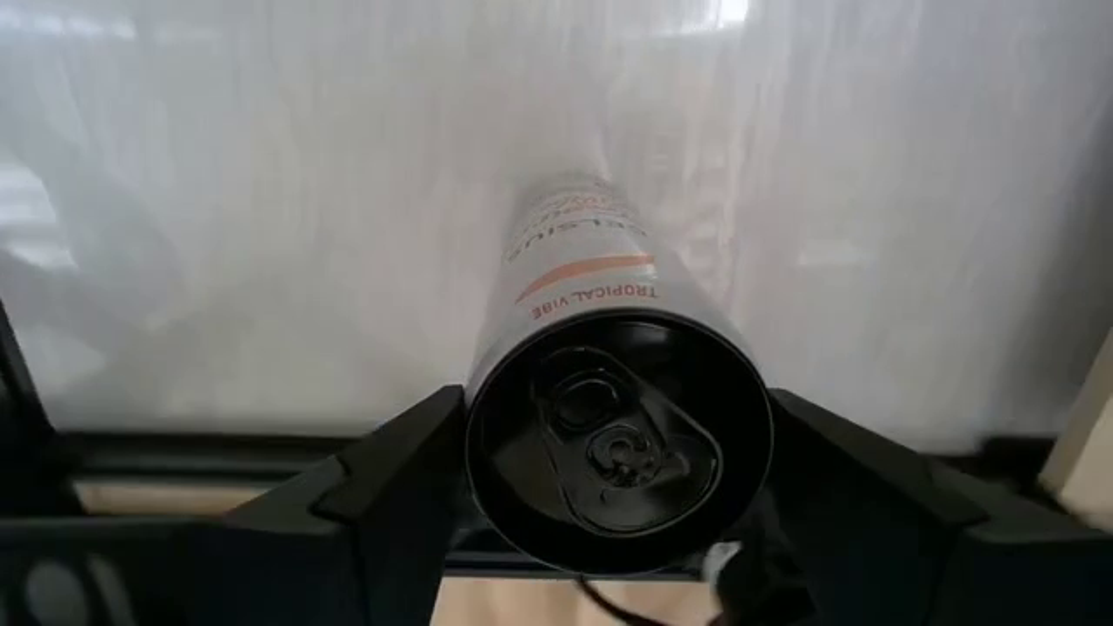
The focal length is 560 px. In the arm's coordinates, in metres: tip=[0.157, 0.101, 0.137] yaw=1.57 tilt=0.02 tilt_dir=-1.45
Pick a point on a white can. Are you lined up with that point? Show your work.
White can: at (599, 376)
Where the gripper would land: (618, 410)
Gap right in the image ≈ -0.004 m
Gap up in the image ≈ 0.015 m
Image right, in the arm's axes = (cos(yaw), sin(yaw)) = (cos(1.57), sin(1.57)) = (0.001, 1.000)
Image up, in the arm's axes = (-sin(yaw), cos(yaw)) = (-1.000, 0.001)
Move = gap right × image right + gap up × image up = -0.004 × (0.001, 1.000) + 0.015 × (-1.000, 0.001) = (-0.015, -0.004) m
Target = tip + move = (0.157, 0.101) + (-0.015, -0.004) = (0.142, 0.097) m
Distance to move = √((-0.015)² + (-0.004)²) = 0.016 m
Lined up (within 0.02 m)? 0.016 < 0.02, so yes
